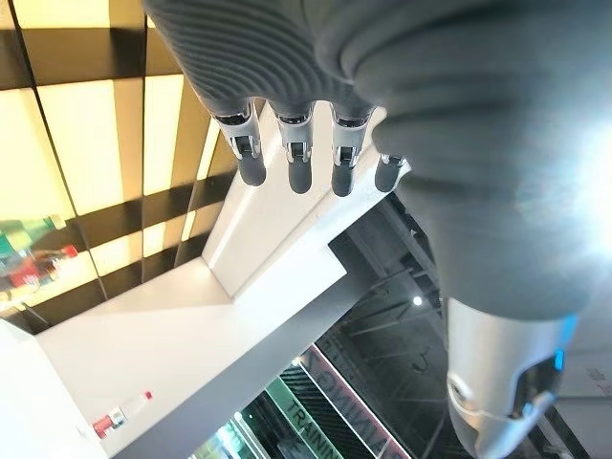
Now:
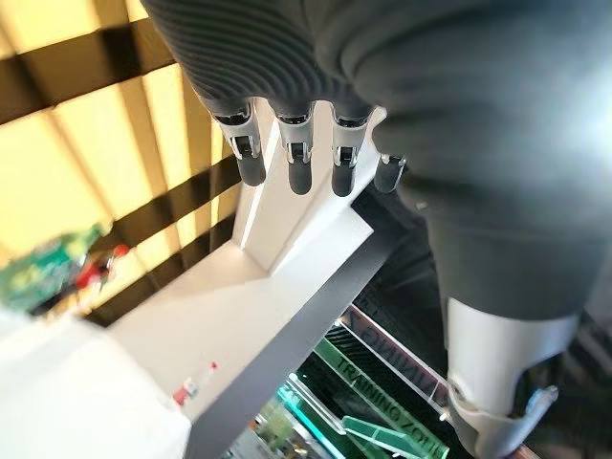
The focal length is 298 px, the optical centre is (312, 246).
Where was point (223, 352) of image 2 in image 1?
[163, 381]
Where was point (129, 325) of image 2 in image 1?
[63, 334]
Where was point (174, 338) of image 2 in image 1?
[112, 357]
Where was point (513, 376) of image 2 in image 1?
on the gripper
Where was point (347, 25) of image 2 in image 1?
on the gripper
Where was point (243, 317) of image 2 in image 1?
[195, 344]
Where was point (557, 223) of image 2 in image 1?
moved
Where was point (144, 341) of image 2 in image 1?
[77, 355]
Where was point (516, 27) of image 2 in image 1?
on the gripper
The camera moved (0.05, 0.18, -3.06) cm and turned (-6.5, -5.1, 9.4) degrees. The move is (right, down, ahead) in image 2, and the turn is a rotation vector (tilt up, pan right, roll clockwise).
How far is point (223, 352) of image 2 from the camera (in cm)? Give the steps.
In image 1: (163, 381)
Lens distortion: small
Corrected for the turn = (163, 381) rotated by (6.5, 5.1, -9.4) degrees = (220, 357)
Disparity in y = 357 - 352 = 5 px, too small to triangulate
Depth ~ 126.4 cm
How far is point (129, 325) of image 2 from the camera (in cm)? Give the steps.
In image 1: (63, 334)
Lens distortion: small
Corrected for the turn = (63, 334) rotated by (6.5, 5.1, -9.4) degrees = (125, 327)
Disparity in x = 125 - 129 = -4 px, too small to triangulate
Depth ~ 124.3 cm
